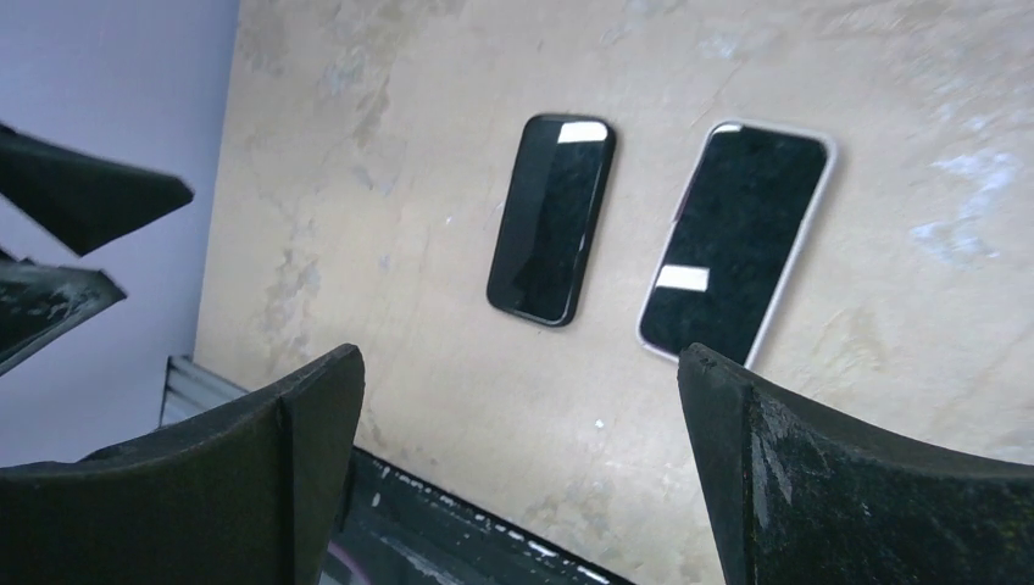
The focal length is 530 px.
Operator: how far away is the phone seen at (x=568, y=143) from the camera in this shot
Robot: It's roughly 38.0 centimeters from the lens.
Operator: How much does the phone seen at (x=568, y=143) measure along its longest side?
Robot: I'd put the phone seen at (x=568, y=143) at 15.0 centimeters.
